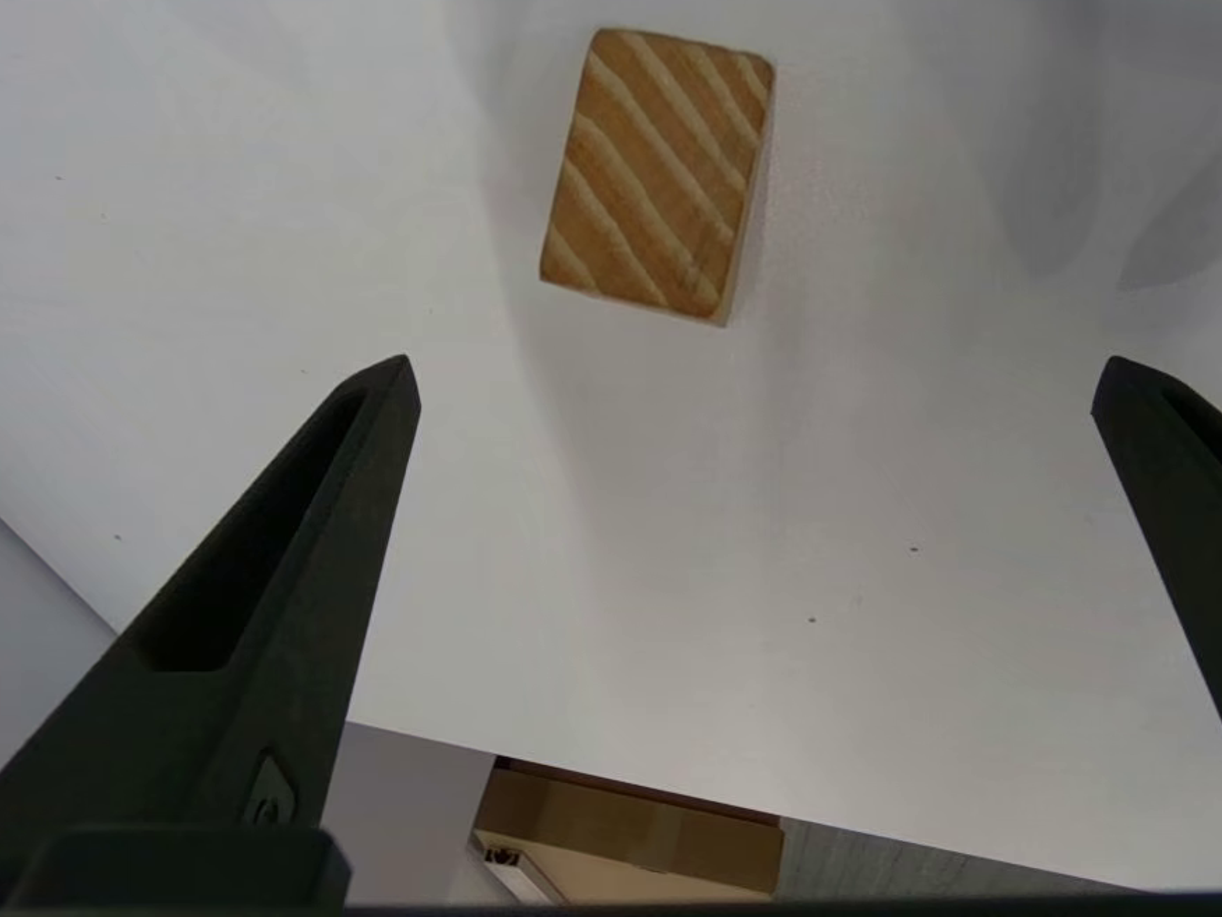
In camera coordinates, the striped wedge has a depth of 12.0 centimetres.
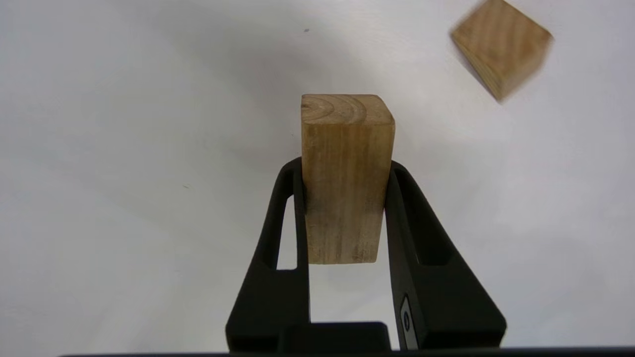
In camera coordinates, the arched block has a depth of 10.7 centimetres.
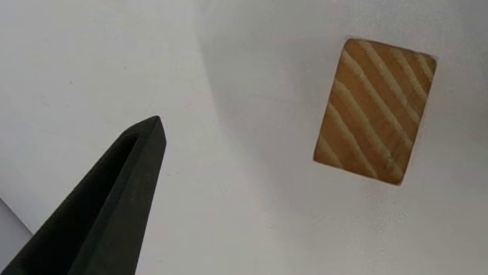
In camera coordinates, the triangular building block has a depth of 12.4 centimetres.
